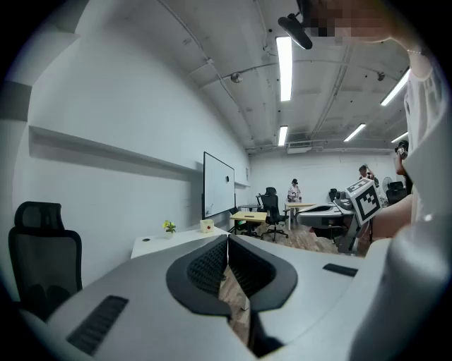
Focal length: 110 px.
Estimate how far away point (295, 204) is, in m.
2.949
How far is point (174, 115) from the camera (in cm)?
110.5
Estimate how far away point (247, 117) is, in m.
2.881
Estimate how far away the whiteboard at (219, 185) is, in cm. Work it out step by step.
True size ≈ 91.6 cm
Opposite edges: (218, 213), (220, 160)
Size in the image = √((220 - 218)² + (213 - 160)²) = 53 px
Distance = focal length · true size / size in the image = 110 · 91.6 / 53 = 190.1 cm
